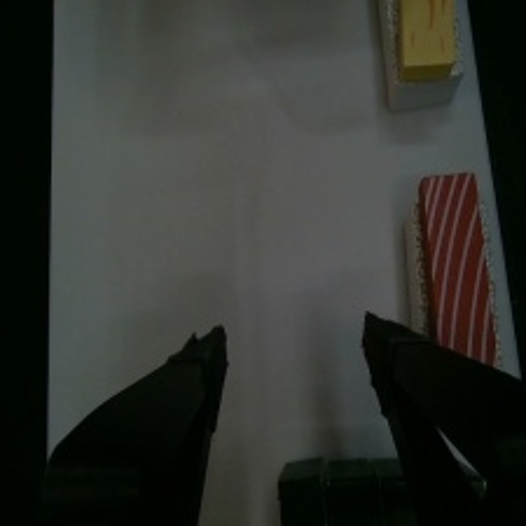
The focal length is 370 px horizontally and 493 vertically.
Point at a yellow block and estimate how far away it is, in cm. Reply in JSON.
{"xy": [426, 40], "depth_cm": 19.7}
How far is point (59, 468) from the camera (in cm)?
7.1
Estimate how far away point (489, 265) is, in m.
0.178
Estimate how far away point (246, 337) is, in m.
0.219
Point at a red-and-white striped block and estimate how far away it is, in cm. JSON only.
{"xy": [461, 312], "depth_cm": 17.4}
